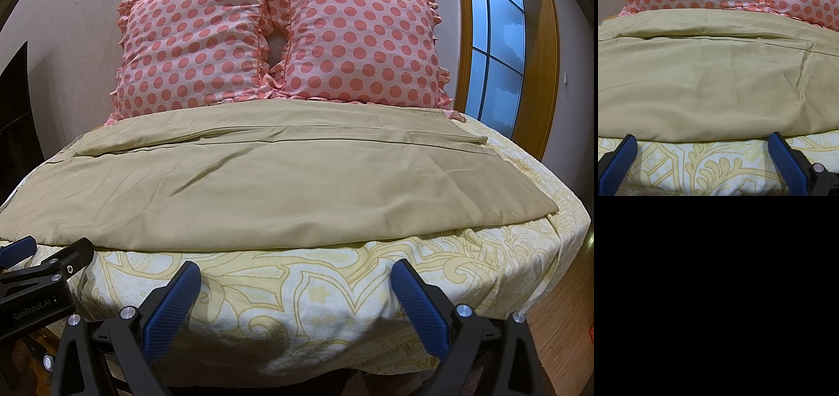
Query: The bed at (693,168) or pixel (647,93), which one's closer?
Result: The bed at (693,168)
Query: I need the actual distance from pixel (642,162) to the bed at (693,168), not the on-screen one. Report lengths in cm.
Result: Approx. 3.8 centimeters
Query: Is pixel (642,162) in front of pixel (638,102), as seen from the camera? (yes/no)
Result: Yes
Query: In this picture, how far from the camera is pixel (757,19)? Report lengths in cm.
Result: Approx. 33.5 centimeters
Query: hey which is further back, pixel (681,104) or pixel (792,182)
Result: Pixel (681,104)
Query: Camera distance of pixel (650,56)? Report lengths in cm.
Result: Approx. 19.5 centimeters
